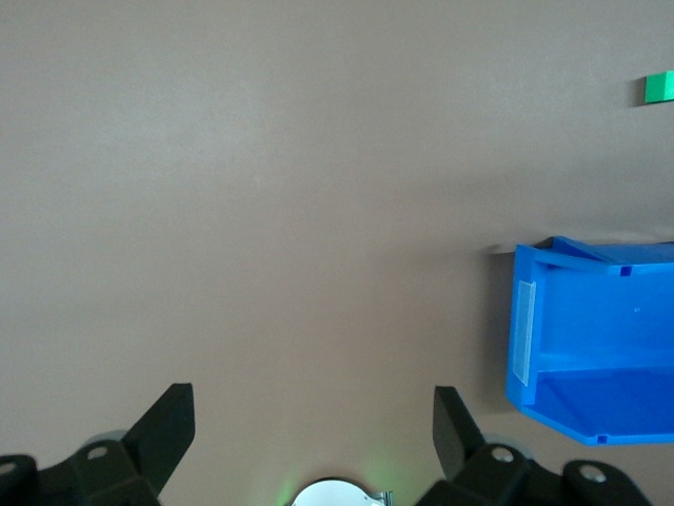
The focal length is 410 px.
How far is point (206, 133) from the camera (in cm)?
56.6
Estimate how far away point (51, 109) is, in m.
0.560
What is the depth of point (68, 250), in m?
0.608
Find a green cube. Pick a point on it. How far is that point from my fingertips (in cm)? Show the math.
Where the fingertips would meet: pixel (314, 412), depth: about 16.4 cm
Green cube: pixel (658, 88), depth: about 53.2 cm
Forward = object depth - fingertip depth = 53.2 - 16.4 = 36.8 cm
Right of the fingertips: about 42.9 cm
Down from the fingertips: about -28.5 cm
Total distance = sqrt(forward^2 + right^2 + down^2) = sqrt(36.8^2 + 42.9^2 + (-28.5)^2) = 63.3 cm
